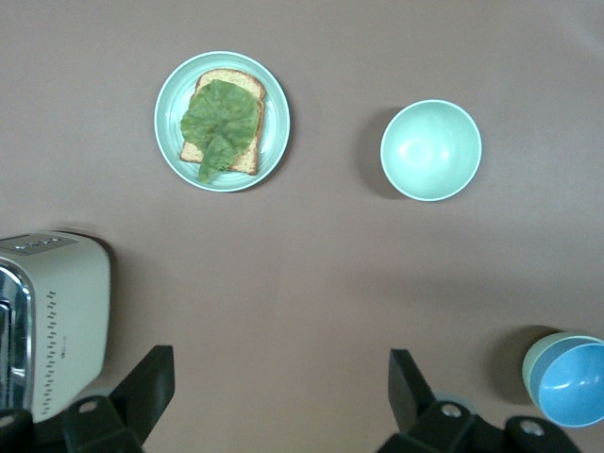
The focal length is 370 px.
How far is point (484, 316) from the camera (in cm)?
57.5
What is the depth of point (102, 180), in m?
0.575
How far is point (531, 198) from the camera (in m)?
0.548
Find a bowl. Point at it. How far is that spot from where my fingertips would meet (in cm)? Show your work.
Where the fingertips would meet: at (282, 368), depth ≈ 16.4 cm
Bowl: at (430, 151), depth ≈ 53.7 cm
Ahead = object depth − fingertip depth = 53.7 − 16.4 = 37.3 cm
Right of the fingertips ≈ 19.6 cm
Down from the fingertips ≈ -17.9 cm
Distance = √(ahead² + right² + down²) = √(37.3² + 19.6² + (-17.9)²) = 45.8 cm
